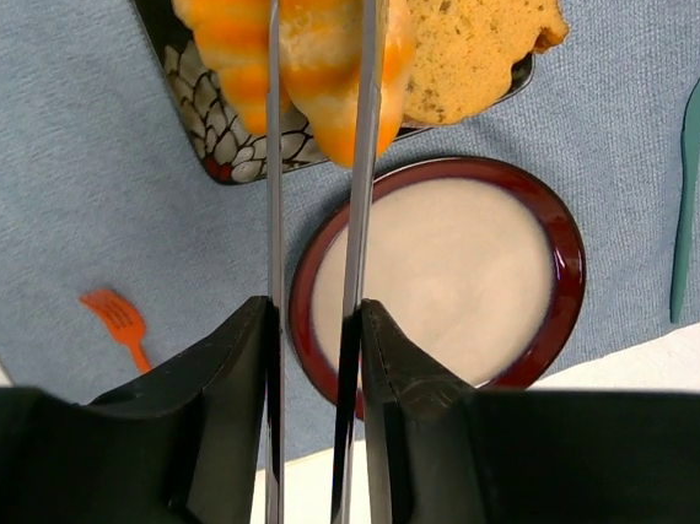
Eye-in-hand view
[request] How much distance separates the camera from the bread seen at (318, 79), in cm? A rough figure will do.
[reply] 19
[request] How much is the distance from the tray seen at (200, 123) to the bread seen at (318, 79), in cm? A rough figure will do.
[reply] 9
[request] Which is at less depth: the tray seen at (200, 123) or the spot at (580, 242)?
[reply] tray seen at (200, 123)
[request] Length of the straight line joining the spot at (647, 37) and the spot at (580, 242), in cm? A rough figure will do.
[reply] 13
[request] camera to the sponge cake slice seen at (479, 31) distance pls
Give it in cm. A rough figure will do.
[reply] 23
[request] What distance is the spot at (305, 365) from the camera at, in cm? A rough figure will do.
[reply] 32
